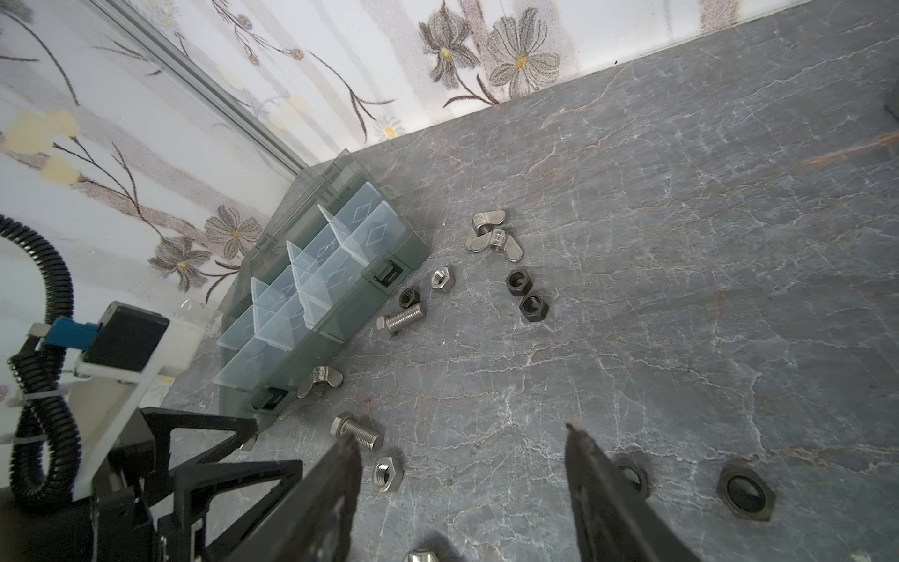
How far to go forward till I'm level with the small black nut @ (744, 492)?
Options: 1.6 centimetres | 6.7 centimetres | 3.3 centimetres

3.3 centimetres

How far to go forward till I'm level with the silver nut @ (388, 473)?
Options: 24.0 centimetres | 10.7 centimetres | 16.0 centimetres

10.7 centimetres

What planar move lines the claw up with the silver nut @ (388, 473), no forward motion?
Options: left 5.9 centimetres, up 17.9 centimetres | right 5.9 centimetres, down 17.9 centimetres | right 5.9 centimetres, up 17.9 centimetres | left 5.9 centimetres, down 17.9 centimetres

left 5.9 centimetres, down 17.9 centimetres

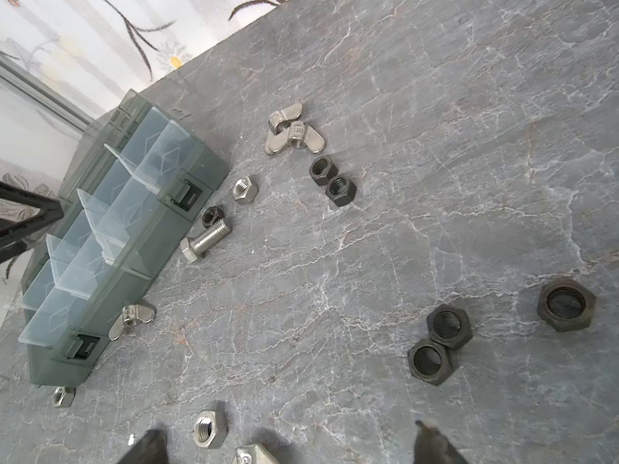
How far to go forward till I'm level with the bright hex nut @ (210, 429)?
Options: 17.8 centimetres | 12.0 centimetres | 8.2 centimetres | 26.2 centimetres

12.0 centimetres

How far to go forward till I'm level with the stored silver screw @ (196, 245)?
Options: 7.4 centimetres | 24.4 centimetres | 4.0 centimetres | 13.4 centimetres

24.4 centimetres

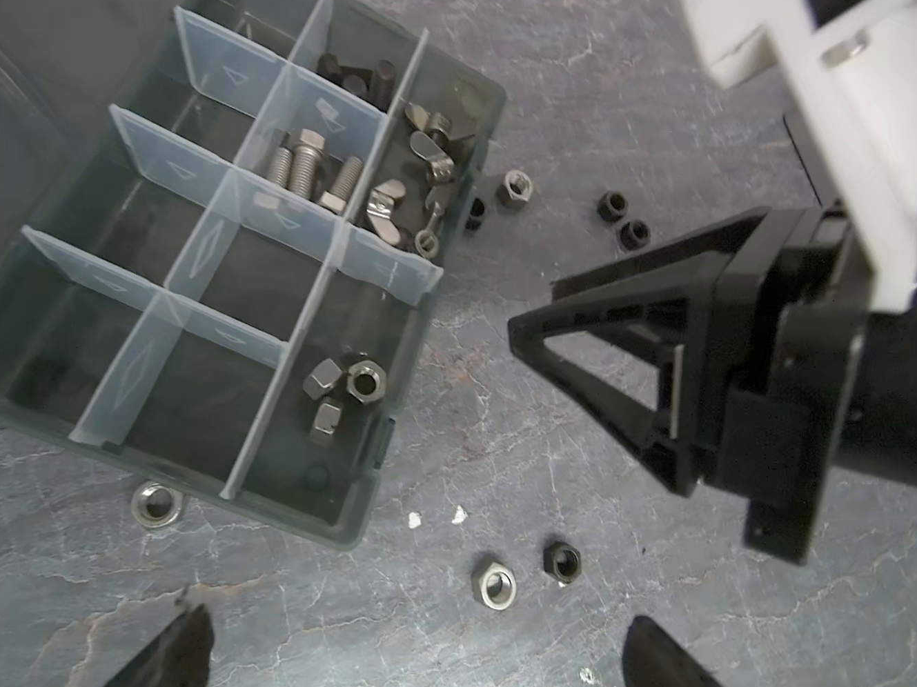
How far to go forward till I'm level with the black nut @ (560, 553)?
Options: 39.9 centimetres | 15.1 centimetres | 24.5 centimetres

15.1 centimetres

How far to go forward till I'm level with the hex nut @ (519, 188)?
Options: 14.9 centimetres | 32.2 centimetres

32.2 centimetres

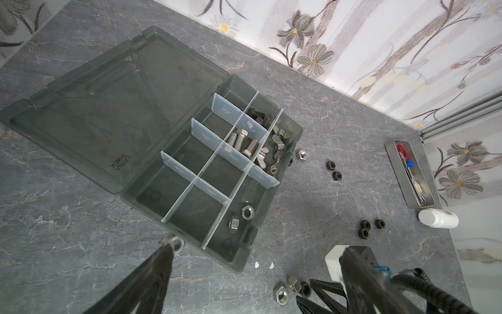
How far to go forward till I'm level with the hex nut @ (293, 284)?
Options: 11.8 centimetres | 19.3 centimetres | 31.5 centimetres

11.8 centimetres

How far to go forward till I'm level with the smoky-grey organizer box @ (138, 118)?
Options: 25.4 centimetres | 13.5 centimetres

25.4 centimetres

